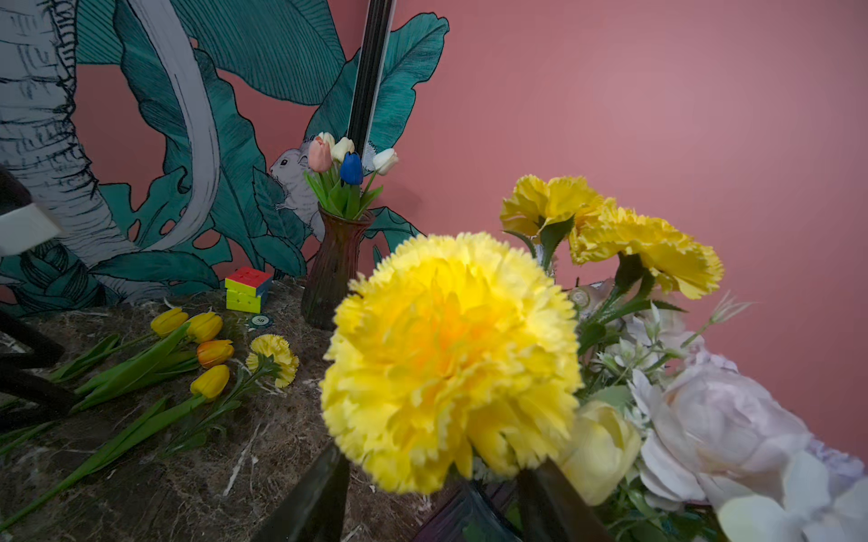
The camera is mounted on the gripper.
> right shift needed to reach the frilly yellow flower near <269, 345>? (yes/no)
no
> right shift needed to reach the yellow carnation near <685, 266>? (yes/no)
yes
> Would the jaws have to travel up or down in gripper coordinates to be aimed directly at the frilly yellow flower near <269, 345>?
down
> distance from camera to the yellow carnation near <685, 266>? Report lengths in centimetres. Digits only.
15.7
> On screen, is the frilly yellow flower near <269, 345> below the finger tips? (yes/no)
no
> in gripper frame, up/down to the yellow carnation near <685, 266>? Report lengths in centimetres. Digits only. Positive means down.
-2.3
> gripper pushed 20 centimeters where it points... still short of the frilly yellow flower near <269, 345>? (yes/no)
yes
